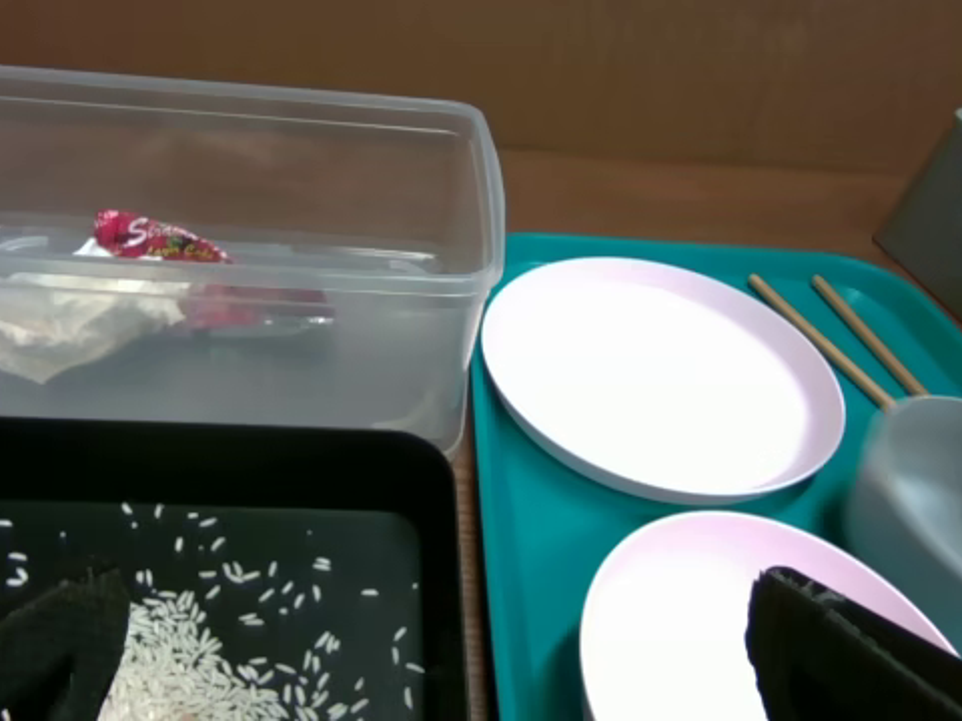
**Question:** How far across, left or right, is the black tray seen at [339, 493] from the jaws in cm? A rough figure will do.
**Answer:** left 4

**Question:** What forward distance along the gripper's pointing direction separates the fingertips from the small plate seen at [668, 387] in cm? A rough figure will do. Leave out the unit.
**Answer:** 24

**Question:** Horizontal alignment with the small plate seen at [668, 387] requires moving which way, left or right?
**Answer:** right

**Question:** Relative to the gripper, how far over to the left or right is the crinkled red snack wrapper seen at [133, 237] in cm? A rough figure will do.
**Answer:** left 16

**Question:** how much further forward from the jaw tips to the crinkled red snack wrapper seen at [133, 237]
I need it in cm. A rough figure will do. Leave out the unit.
**Answer:** 26

